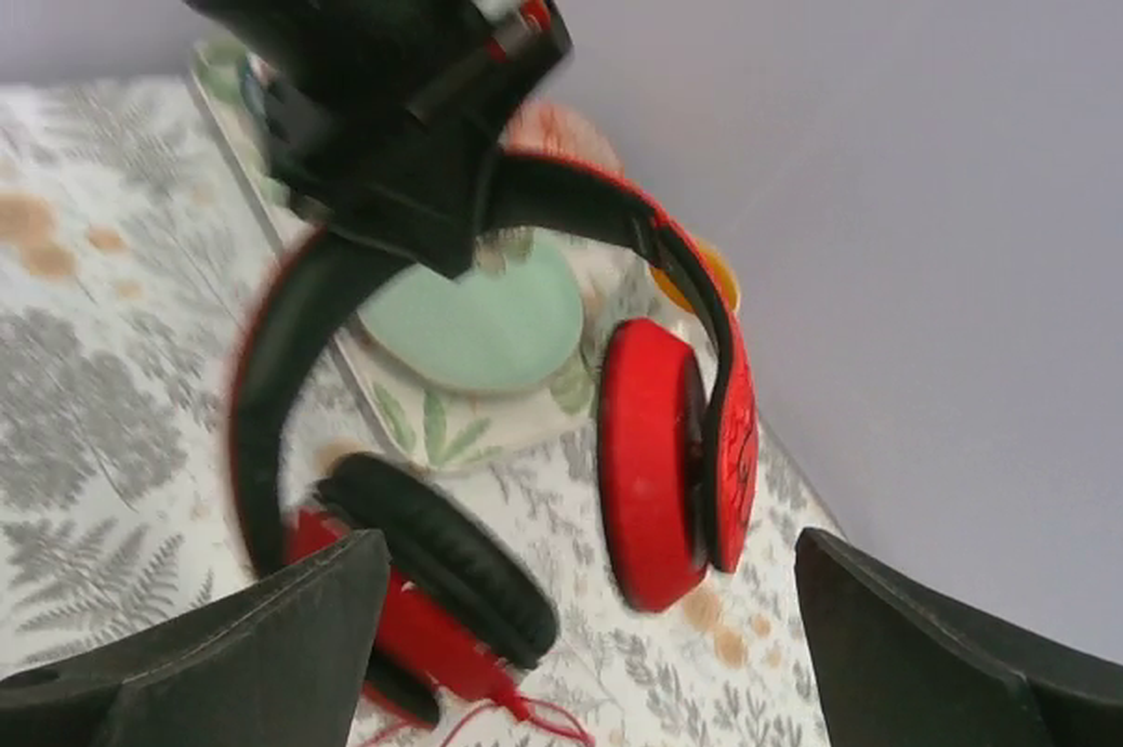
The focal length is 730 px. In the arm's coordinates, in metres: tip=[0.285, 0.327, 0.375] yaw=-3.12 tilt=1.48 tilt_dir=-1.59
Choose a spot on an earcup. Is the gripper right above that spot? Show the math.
Earcup: pixel (651, 385)
Going straight down, the gripper lands at: (501, 640)
Gap right in the picture ≈ 0.019 m
Gap up in the picture ≈ 0.053 m
Picture right, in the arm's axes = (cos(yaw), sin(yaw)) = (cos(-3.12), sin(-3.12)) = (-1.000, -0.022)
Picture up, in the arm's axes = (-sin(yaw), cos(yaw)) = (0.022, -1.000)
Move = gap right × picture right + gap up × picture up = 0.019 × (-1.000, -0.022) + 0.053 × (0.022, -1.000) = (-0.018, -0.053) m
New position = tip + move = (0.285, 0.327) + (-0.018, -0.053) = (0.267, 0.274) m
Length of the move = √((-0.018)² + (-0.053)²) = 0.056 m
Lined up (within 0.02 m)? 0.056 ≥ 0.02, so no
